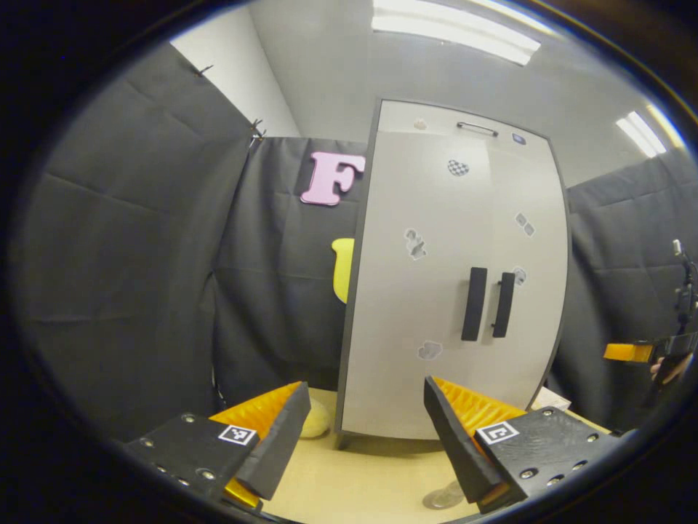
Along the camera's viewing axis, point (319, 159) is 1078 millimetres out.
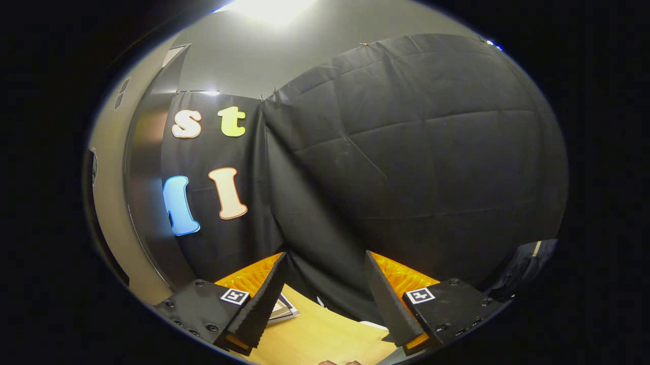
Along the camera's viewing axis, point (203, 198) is 652 millimetres out.
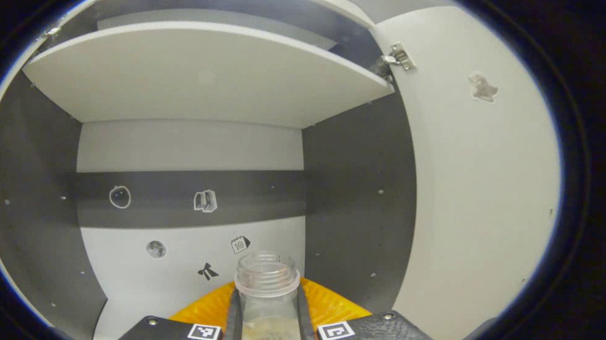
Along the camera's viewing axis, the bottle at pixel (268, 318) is 84 millimetres out.
